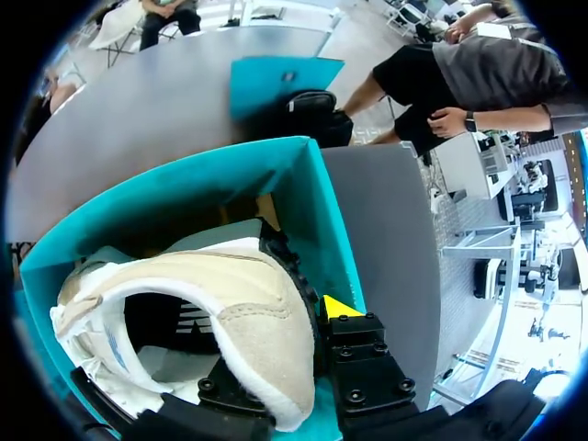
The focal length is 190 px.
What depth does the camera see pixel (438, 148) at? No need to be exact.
~1.6 m
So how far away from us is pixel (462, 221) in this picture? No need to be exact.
~1.7 m
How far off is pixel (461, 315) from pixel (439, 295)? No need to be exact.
~2.3 m
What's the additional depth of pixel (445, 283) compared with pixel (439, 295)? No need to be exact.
~1.2 m
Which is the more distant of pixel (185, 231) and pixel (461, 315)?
Pixel (461, 315)
